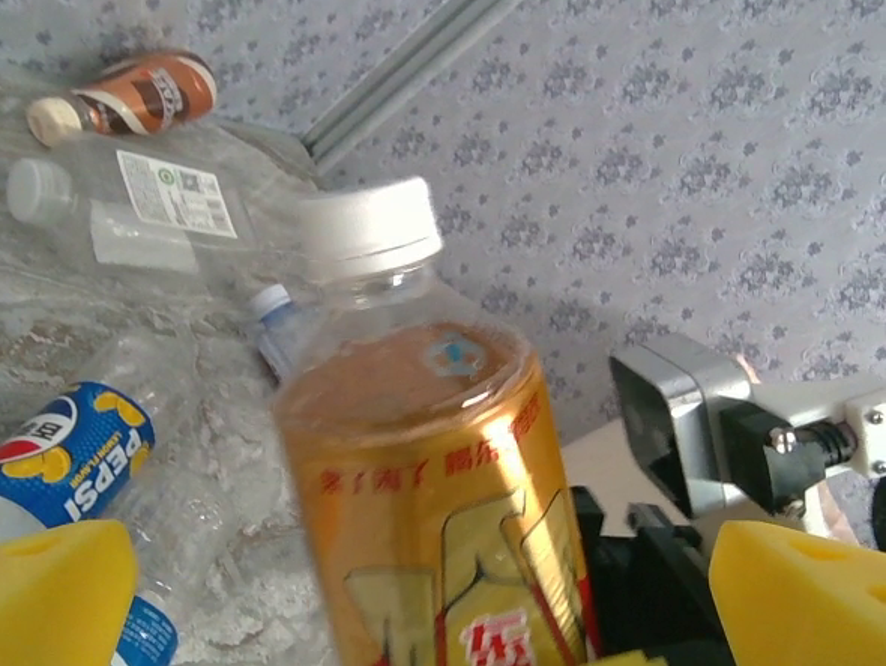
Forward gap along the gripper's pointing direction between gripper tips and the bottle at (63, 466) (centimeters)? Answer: 14
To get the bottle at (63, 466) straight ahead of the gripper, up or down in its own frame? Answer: down
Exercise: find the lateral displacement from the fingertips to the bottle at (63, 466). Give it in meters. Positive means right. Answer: -0.16
